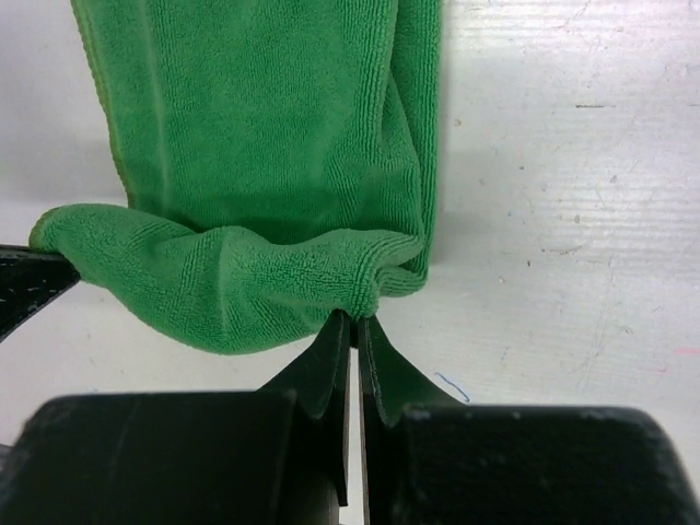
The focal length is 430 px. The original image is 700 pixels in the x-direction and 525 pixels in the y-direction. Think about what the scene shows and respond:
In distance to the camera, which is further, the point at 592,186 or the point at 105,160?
the point at 105,160

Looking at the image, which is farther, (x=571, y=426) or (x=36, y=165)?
(x=36, y=165)

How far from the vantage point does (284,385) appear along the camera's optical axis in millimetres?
83

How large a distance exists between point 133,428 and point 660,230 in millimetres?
197

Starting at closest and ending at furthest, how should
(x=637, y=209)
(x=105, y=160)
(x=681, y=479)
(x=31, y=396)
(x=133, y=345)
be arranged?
(x=681, y=479)
(x=637, y=209)
(x=105, y=160)
(x=133, y=345)
(x=31, y=396)

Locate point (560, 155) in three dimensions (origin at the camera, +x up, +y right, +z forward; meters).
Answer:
(0.045, 0.080, 0.169)

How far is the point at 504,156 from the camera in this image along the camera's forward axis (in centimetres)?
17.4

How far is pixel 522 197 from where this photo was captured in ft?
0.59

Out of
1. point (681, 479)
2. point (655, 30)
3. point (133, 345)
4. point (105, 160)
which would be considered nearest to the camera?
point (681, 479)

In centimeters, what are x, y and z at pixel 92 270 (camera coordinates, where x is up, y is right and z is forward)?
(0.0, -10.3, 16.4)

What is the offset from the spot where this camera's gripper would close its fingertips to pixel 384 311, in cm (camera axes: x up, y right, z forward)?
(-0.3, 1.4, 6.9)

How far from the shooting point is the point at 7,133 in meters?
0.23

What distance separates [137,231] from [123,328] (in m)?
0.14

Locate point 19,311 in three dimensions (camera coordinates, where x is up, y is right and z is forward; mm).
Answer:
(-16, -128, 160)

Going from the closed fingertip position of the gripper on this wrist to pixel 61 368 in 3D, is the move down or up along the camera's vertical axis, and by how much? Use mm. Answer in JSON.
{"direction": "down", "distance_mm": 54}

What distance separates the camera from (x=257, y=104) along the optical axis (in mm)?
182

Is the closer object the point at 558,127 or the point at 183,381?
the point at 558,127

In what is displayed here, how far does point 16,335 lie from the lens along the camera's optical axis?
30.6 centimetres

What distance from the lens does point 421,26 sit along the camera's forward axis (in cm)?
15.7

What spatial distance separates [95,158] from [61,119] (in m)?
0.03

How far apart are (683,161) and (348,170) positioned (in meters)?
0.13

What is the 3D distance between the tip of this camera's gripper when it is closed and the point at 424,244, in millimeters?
57

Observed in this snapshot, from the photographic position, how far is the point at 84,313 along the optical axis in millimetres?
278

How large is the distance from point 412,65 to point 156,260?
0.12m

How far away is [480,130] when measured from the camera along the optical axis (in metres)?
0.17

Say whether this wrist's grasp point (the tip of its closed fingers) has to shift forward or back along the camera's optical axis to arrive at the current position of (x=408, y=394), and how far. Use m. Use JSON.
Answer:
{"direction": "back", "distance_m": 0.071}

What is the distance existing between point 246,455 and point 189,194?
0.638ft
